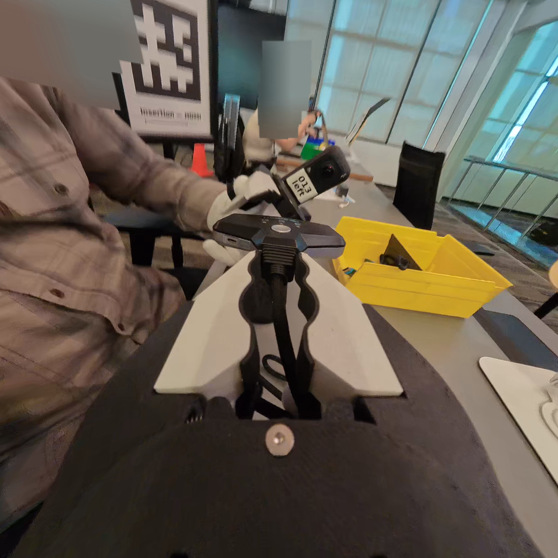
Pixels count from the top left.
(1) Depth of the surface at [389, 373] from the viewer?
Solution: 6.8 cm
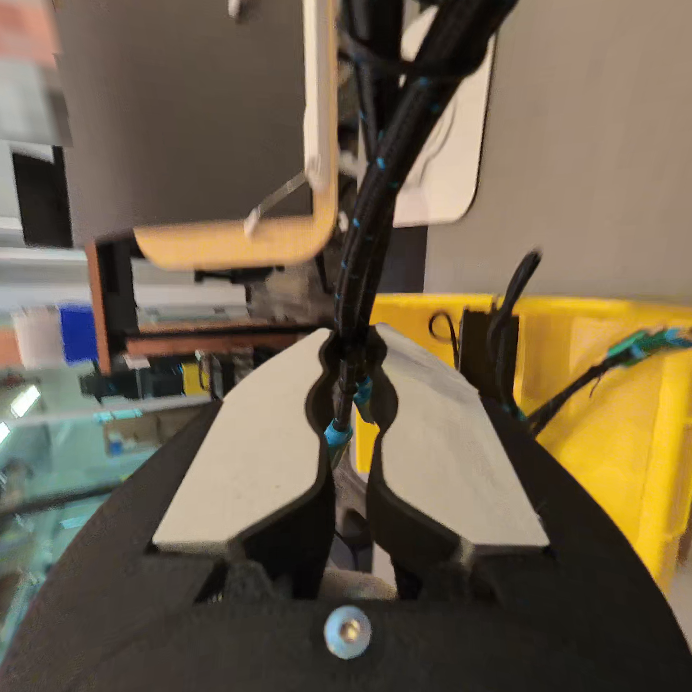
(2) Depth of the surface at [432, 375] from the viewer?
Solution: 10.1 cm
